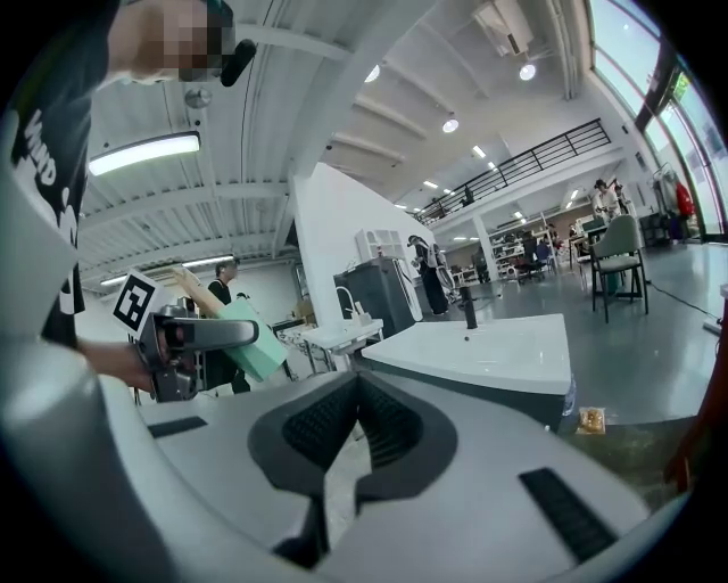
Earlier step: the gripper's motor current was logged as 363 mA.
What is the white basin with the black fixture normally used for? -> Washing things with water
Tell me the distance from the viewpoint to the tap at pixel x=469, y=309. Answer in metres. Digits only. -> 0.63
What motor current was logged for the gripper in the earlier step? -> The logged motor current was 363 mA.
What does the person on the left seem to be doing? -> Holding a pale green object with a hand-held gripper
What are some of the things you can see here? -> Gripper, sink, chair, people, ceiling lights, railing
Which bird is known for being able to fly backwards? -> The hummingbird
